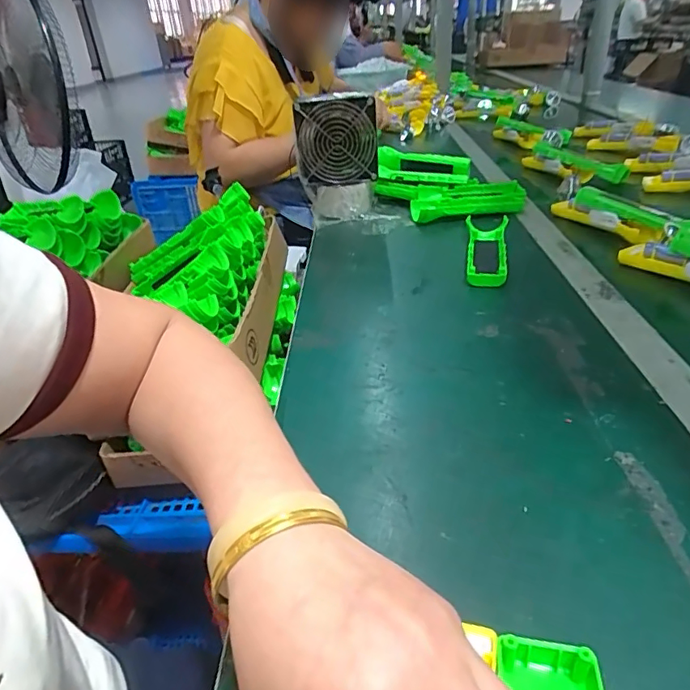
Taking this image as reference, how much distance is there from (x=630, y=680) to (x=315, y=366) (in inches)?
12.59

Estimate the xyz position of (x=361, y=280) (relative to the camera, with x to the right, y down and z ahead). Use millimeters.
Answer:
(20, -79, 633)

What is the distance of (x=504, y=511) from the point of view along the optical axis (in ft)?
1.05

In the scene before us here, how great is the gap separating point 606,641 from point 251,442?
19.7 cm

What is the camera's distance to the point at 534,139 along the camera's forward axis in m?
1.21

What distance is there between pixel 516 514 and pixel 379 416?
0.13m

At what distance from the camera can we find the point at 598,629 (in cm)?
25.4

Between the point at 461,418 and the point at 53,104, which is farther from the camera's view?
the point at 53,104

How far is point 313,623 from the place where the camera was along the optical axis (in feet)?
0.53

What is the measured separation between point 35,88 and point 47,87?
33 millimetres

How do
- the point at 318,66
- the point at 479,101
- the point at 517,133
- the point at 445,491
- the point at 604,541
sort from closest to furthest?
the point at 604,541 < the point at 445,491 < the point at 517,133 < the point at 318,66 < the point at 479,101

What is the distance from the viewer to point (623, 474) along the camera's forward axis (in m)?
0.34

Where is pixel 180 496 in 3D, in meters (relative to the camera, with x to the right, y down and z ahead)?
(-0.203, 0.187, 0.633)

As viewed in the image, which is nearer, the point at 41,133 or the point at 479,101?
the point at 41,133

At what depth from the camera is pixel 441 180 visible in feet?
2.83

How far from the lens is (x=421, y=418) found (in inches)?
15.92

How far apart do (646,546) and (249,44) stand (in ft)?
4.20

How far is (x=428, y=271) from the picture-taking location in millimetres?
636

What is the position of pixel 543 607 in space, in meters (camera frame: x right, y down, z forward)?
(0.102, 0.135, 0.265)

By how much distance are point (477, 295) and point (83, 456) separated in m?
0.49

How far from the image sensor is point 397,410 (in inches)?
16.34

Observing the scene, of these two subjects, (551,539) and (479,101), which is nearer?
(551,539)

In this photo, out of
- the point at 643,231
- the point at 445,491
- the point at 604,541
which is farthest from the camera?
the point at 643,231
